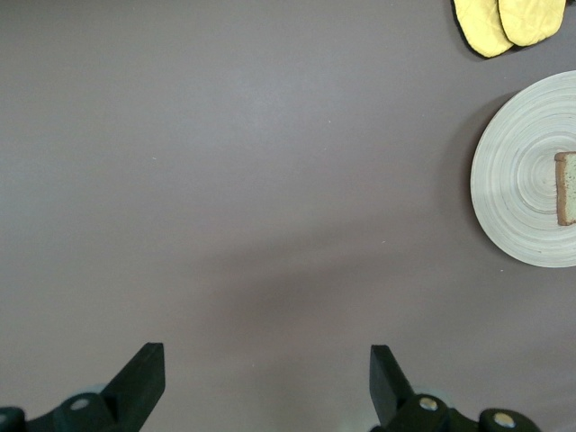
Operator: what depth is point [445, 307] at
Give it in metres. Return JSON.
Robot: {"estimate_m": 0.599}
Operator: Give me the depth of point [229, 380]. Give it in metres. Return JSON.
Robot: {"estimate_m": 0.614}
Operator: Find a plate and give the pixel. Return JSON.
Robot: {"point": [513, 180]}
